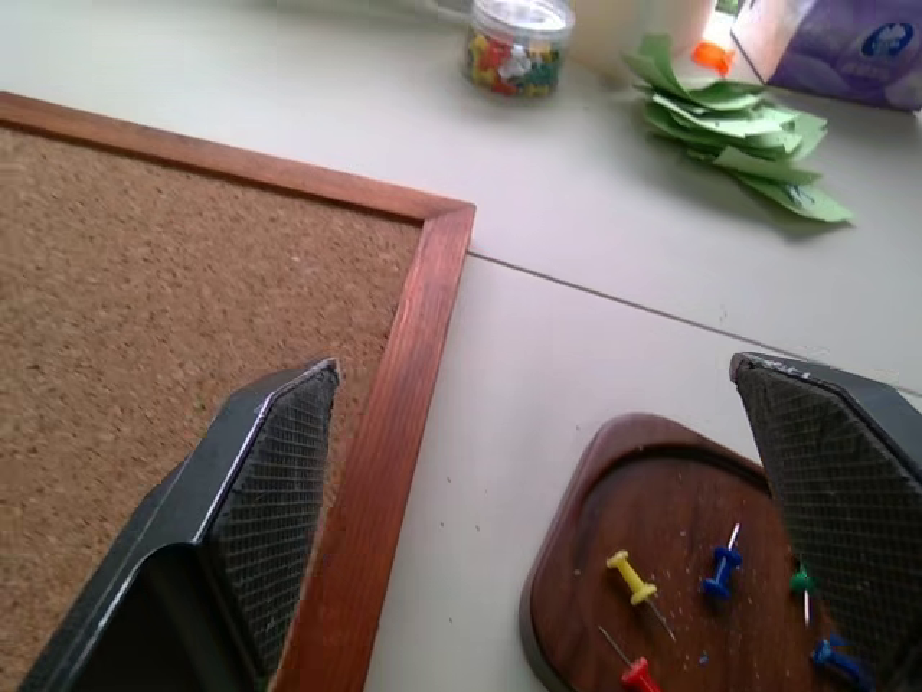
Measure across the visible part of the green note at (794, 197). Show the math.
Actual span ≈ 6.0 cm
Edges: (747, 185), (849, 211)
Apparent span = √((849 − 747)² + (211 − 185)²) = 105 px
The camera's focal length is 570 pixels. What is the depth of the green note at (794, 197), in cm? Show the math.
Distance from the camera = focal length × actual span ÷ apparent span = 570 × 6.0 ÷ 105 = 32.6 cm
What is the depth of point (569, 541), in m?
0.15
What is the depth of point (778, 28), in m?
0.40
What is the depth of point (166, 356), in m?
0.16
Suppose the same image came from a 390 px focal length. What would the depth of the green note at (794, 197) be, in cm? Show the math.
Distance from the camera = focal length × actual span ÷ apparent span = 390 × 6.0 ÷ 105 = 22.3 cm
